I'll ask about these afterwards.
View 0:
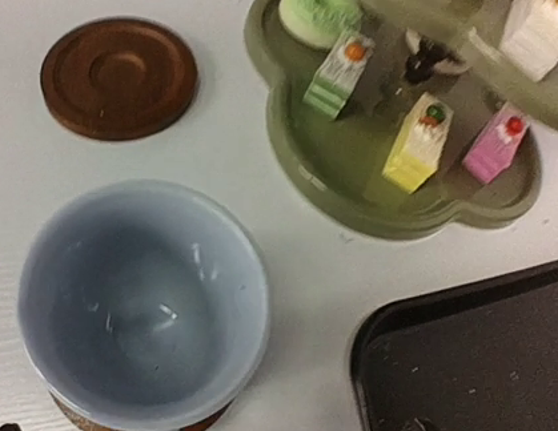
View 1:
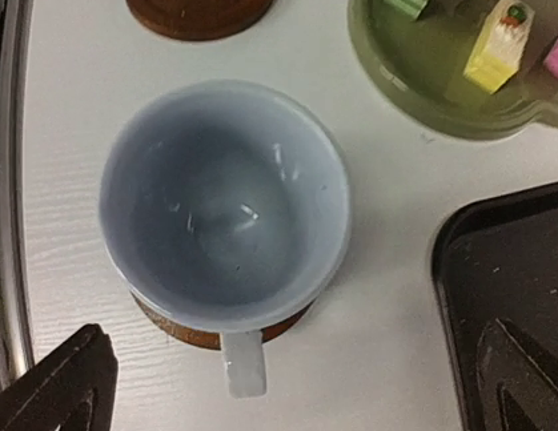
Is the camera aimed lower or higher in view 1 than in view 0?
Lower
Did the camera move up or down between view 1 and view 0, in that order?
Up
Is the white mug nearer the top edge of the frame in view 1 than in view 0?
Yes
